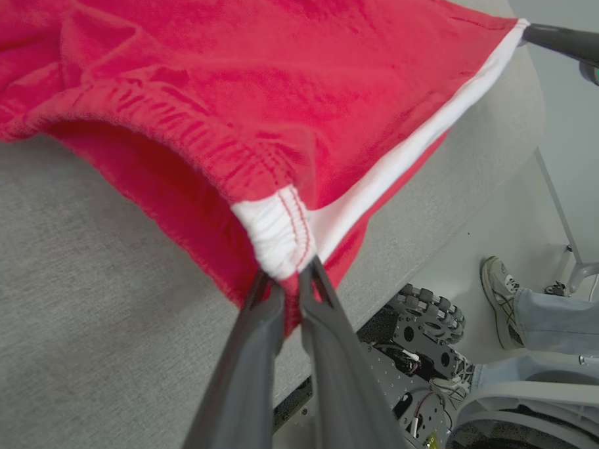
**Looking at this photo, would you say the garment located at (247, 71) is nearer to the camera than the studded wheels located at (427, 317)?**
yes

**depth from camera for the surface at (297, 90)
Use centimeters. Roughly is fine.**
From the lens, the surface at (297, 90) is about 20 centimeters away.

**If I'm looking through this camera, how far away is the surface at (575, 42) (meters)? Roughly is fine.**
The surface at (575, 42) sits 0.22 meters from the camera.

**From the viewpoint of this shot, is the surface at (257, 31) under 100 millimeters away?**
no

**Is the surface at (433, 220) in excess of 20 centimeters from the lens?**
yes

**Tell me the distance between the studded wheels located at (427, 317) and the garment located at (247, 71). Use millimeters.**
Between the studded wheels located at (427, 317) and the garment located at (247, 71), the distance is 433 millimeters.

